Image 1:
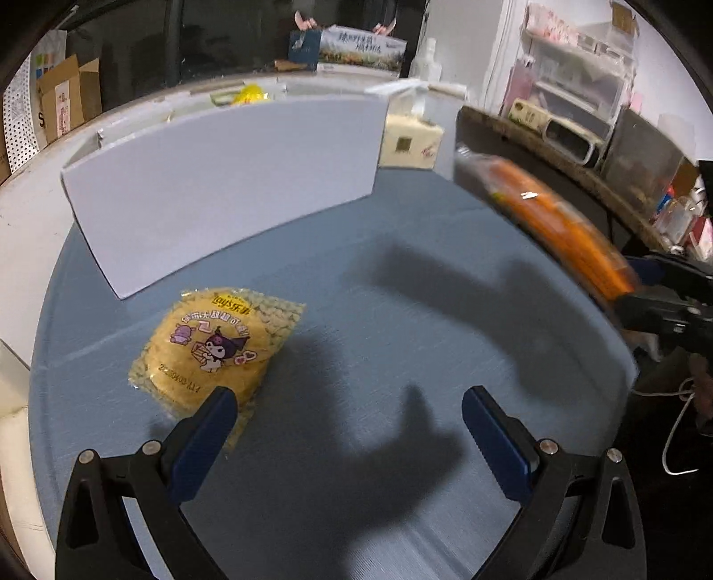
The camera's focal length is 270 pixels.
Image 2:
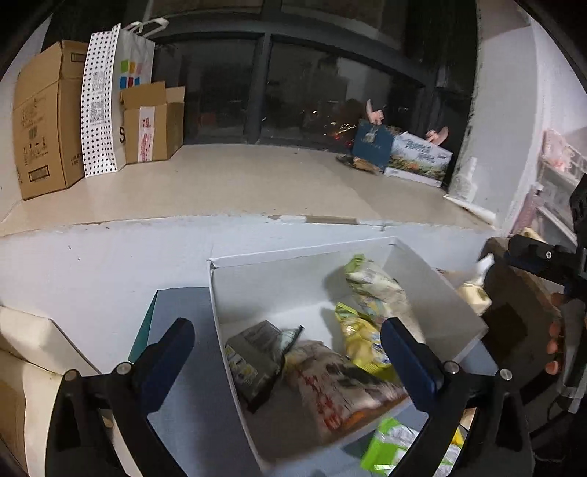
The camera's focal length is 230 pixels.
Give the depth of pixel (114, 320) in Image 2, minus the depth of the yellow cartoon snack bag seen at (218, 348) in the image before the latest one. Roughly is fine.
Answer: 22 centimeters
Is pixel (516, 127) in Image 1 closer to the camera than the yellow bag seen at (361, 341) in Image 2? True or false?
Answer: false
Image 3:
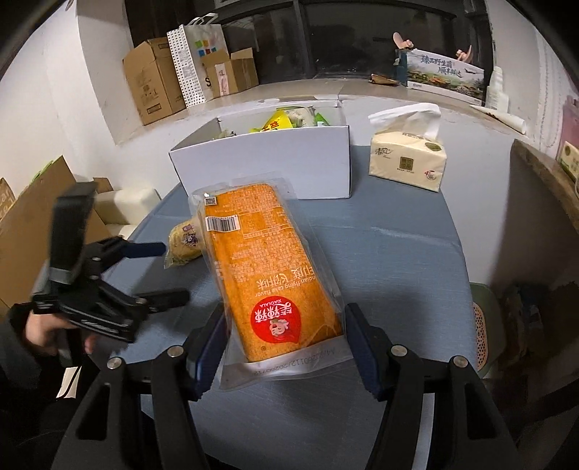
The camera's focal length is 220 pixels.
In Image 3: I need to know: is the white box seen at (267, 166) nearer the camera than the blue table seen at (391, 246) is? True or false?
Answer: false
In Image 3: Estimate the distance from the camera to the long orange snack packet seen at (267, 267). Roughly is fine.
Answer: 12 centimeters
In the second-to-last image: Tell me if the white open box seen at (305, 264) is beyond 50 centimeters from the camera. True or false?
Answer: false
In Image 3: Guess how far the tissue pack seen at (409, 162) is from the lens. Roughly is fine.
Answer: 30 centimeters
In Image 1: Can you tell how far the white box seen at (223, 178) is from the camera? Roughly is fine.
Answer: 17 centimeters
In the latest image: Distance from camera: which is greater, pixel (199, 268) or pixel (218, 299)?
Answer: pixel (199, 268)
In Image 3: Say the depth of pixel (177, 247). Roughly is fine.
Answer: 28 centimeters
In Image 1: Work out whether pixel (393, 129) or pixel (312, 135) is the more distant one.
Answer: pixel (393, 129)
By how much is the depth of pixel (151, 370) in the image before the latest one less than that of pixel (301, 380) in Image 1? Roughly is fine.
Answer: 9 centimeters
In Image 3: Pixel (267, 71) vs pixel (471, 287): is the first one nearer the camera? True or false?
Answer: false
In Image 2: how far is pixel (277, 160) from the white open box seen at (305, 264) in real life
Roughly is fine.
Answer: 37 centimeters
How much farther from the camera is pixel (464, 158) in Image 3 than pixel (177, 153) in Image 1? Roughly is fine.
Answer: 24 centimeters
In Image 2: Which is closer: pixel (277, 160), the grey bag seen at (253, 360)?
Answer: the grey bag seen at (253, 360)
